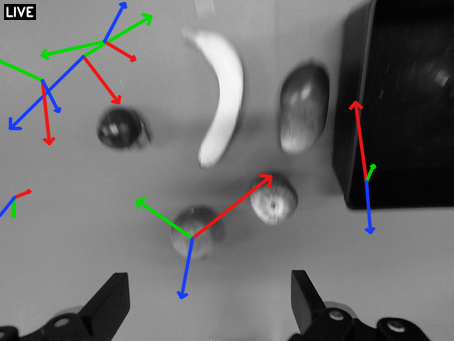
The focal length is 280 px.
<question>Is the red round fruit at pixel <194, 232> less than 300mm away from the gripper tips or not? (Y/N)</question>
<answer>Y</answer>
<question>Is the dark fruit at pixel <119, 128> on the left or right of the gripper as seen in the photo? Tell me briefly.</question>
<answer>Looks like left.</answer>
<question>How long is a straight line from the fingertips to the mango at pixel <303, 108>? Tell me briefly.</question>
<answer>Close to 255mm.</answer>
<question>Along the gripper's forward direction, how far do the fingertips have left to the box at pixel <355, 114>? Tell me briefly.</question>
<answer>Estimated 147mm.</answer>
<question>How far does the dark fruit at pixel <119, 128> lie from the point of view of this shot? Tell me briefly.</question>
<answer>Estimated at 377mm.</answer>
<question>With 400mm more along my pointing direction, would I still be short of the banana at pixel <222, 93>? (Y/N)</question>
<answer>N</answer>
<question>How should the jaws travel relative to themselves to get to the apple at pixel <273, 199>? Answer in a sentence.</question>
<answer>Go 73mm right, 6mm up and 227mm forward.</answer>
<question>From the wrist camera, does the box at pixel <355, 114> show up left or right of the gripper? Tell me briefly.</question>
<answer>Right, judging by the image.</answer>
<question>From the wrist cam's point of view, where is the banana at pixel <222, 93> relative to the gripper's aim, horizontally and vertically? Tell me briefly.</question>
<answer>1mm right and 151mm up in the gripper's frame.</answer>
